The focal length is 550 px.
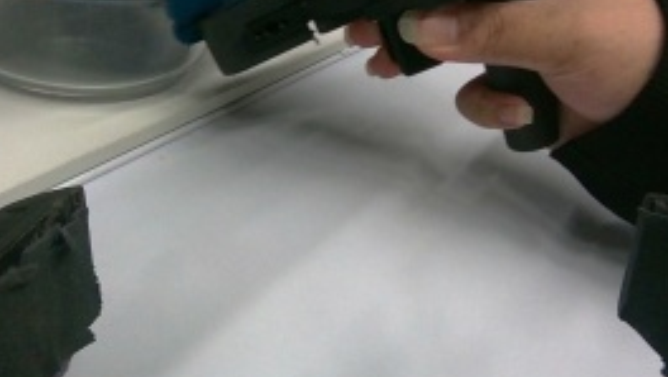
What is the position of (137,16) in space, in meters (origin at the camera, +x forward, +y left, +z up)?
(0.209, 0.076, 0.067)

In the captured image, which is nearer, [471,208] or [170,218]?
[170,218]

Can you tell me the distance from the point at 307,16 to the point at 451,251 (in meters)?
0.121

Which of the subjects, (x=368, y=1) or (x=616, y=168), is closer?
(x=368, y=1)

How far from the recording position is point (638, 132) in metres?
0.226

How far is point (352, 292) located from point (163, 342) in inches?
2.97

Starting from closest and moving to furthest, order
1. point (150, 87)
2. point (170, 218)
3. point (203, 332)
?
point (203, 332)
point (170, 218)
point (150, 87)

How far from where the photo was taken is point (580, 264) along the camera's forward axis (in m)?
0.269

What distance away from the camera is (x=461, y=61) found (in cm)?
20.3

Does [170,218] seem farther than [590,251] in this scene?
No

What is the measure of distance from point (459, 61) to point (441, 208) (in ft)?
0.289

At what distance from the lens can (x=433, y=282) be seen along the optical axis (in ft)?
0.767

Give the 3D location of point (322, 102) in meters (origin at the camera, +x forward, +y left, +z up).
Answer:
(0.309, 0.007, 0.048)

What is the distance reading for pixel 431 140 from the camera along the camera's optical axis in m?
0.313

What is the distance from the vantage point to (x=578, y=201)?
1.013 feet

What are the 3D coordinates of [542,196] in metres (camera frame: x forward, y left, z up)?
(0.303, -0.113, -0.004)

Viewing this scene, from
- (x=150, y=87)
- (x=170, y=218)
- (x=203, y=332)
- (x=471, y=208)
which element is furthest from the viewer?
(x=471, y=208)

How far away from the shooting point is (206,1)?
0.208 metres

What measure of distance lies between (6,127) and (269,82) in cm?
13.4

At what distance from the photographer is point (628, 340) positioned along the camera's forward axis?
9.47 inches

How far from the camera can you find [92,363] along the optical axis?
16.8 centimetres

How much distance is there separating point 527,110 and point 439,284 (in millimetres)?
80

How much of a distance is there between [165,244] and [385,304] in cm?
8.9
